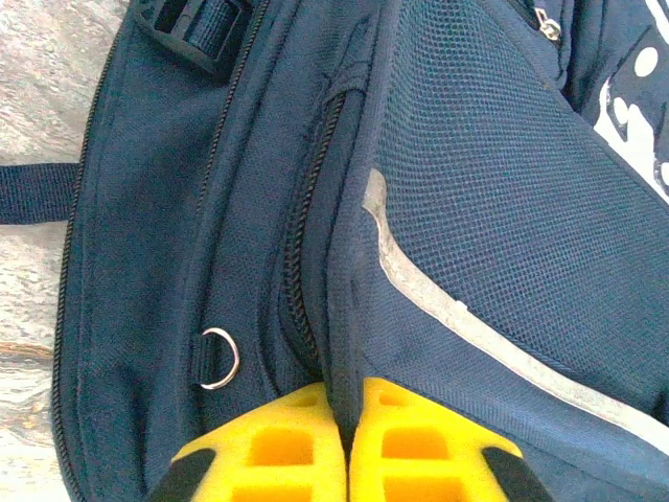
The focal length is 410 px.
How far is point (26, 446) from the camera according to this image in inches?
6.87

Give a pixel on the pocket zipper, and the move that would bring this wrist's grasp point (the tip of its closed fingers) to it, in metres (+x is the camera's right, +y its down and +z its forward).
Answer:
(303, 261), offset (-0.009, -0.033, -0.007)

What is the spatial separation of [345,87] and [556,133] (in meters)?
0.107

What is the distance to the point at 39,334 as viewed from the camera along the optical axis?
0.574 feet

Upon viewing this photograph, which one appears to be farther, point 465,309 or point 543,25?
point 543,25

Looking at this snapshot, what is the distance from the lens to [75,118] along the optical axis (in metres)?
0.179

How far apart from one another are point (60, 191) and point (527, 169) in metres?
0.188

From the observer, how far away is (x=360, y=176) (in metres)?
0.081

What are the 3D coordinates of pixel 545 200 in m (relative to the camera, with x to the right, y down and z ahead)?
(0.076, -0.019, 0.151)

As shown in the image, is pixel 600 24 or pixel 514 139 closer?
pixel 514 139

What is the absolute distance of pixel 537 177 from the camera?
148mm

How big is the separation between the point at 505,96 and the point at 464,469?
0.394 feet

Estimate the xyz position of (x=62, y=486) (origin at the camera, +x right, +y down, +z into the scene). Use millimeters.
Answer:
(-124, 105, 182)

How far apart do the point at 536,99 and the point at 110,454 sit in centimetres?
19.0

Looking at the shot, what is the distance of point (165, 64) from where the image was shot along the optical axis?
5.64 inches

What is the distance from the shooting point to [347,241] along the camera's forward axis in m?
0.078

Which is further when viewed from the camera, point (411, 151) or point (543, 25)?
point (543, 25)

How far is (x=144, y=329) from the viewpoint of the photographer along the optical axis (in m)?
0.135
